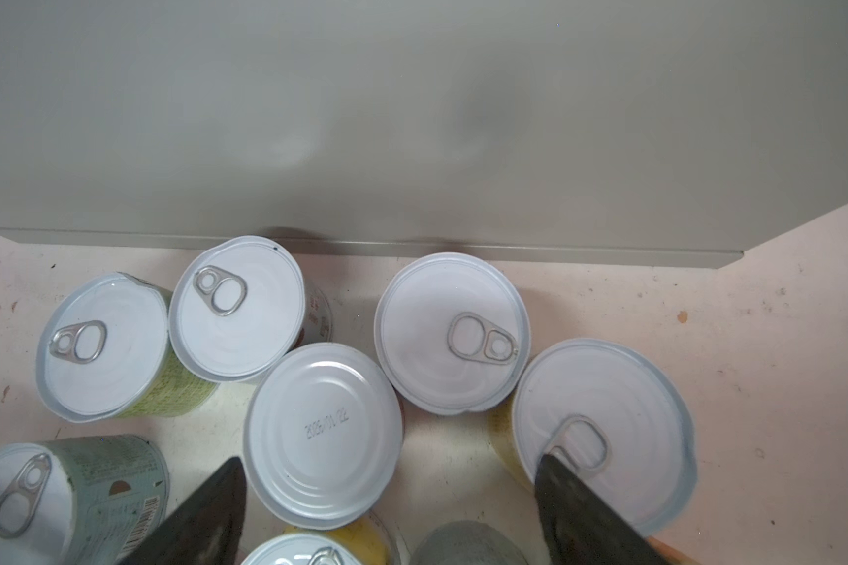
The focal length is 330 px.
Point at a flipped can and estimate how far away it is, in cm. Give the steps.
Pixel: (110, 369)
Opposite edges: (39, 396), (167, 332)
Size in the image = sqrt((167 - 39)**2 + (396 - 332)**2) = 143 px
Actual size ~ 7.3 cm
Depth = focal length * actual size / size in the image = 330 * 7.3 / 143 = 16.8 cm
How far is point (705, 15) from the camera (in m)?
0.09
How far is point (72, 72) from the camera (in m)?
0.12
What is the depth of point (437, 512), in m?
0.19
